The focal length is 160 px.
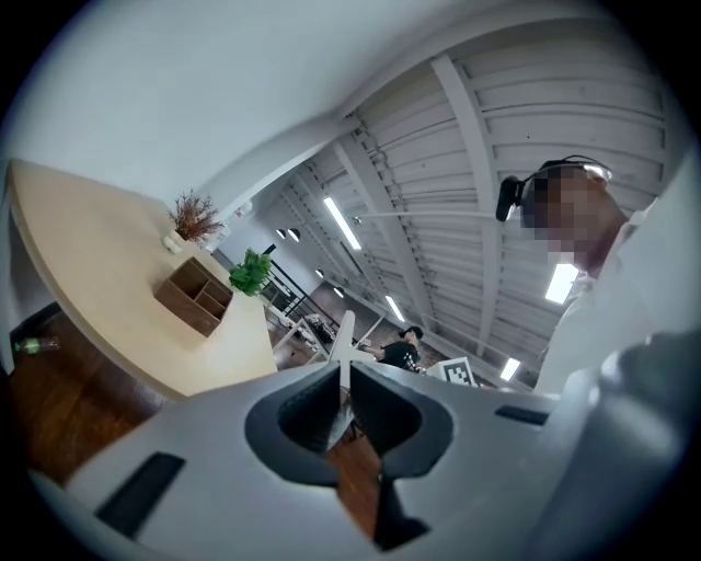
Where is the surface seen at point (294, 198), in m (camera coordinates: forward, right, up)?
(4.454, -1.641, 2.377)

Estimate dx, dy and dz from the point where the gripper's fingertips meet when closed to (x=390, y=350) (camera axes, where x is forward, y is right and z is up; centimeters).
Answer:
(144.3, 39.4, -64.9)

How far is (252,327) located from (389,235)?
2.391 m

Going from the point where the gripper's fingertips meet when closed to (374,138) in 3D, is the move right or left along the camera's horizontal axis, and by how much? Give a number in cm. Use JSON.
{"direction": "right", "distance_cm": 30.7}

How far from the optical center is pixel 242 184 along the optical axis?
1251 millimetres

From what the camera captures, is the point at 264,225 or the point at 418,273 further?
the point at 264,225

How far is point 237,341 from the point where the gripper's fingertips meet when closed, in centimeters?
60.4

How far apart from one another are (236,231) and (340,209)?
10.728 ft

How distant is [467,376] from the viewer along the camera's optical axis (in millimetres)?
208

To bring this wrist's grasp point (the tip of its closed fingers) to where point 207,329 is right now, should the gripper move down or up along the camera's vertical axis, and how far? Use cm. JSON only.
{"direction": "down", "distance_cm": 9.1}

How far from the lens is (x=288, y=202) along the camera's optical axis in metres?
4.425

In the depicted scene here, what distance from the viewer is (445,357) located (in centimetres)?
373.4

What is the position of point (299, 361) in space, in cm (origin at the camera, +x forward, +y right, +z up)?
(266.8, -88.3, -142.7)

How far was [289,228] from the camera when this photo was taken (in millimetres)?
4740

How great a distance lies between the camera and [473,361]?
319.9cm

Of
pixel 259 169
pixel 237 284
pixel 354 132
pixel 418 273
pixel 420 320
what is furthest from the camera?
pixel 420 320

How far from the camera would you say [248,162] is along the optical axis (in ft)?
3.902

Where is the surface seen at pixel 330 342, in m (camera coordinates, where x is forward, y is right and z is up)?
(2.006, -0.249, -0.792)

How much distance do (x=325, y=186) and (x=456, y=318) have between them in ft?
13.837

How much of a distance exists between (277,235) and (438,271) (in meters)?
4.335

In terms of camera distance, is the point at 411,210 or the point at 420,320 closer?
the point at 411,210

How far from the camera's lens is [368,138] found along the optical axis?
180.6cm

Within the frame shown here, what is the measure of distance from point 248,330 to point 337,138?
235.3cm

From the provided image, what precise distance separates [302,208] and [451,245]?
4.069m

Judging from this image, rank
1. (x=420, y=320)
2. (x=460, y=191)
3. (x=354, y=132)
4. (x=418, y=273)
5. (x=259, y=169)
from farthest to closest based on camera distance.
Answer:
(x=420, y=320)
(x=418, y=273)
(x=354, y=132)
(x=460, y=191)
(x=259, y=169)

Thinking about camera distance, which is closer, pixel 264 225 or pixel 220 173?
pixel 220 173

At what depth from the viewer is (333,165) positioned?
273.3cm
